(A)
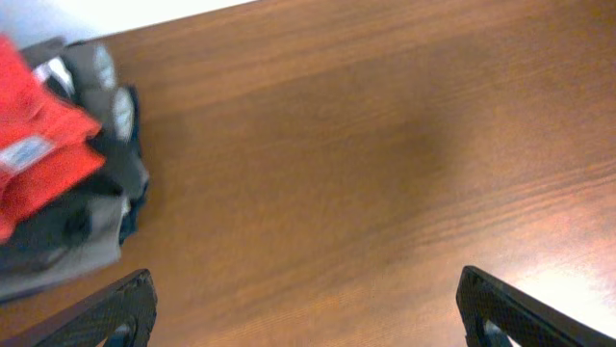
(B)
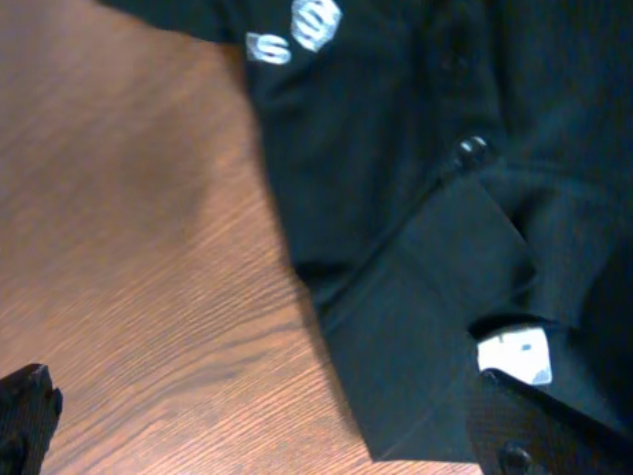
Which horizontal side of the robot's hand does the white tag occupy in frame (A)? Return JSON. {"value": "left"}
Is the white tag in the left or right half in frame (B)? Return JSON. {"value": "right"}
